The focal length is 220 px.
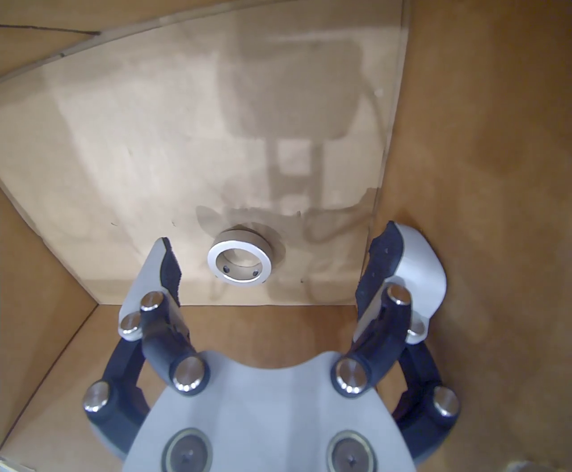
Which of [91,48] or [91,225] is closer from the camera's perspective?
[91,48]

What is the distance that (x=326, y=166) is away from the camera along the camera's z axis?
125 mm

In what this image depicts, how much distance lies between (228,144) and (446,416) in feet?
0.479

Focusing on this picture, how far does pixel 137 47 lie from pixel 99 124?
0.168ft

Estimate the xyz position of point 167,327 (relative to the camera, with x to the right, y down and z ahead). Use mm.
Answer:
(-36, 33, 71)

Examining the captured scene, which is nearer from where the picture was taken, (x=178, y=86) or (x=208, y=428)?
(x=208, y=428)

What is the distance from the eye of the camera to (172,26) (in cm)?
9.0

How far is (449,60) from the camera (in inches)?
2.59

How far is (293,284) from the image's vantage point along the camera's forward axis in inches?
7.55

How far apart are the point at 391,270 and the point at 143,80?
14.6 centimetres

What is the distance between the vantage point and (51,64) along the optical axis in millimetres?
101

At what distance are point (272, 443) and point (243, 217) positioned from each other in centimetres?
12.3

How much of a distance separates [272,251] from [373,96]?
0.119 m

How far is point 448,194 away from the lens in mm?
74

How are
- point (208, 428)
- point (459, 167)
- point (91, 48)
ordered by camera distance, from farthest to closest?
point (91, 48) → point (459, 167) → point (208, 428)

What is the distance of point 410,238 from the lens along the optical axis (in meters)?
0.084

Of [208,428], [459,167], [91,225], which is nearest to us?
[208,428]

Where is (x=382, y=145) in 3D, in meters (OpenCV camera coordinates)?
(0.059, -0.046, 0.115)

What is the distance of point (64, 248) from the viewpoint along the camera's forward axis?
191mm

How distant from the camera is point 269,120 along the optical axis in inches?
4.42

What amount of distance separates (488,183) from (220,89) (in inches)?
4.59

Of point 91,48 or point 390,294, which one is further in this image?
point 91,48

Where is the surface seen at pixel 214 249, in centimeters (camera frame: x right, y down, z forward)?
(-4.5, 1.5, 15.7)
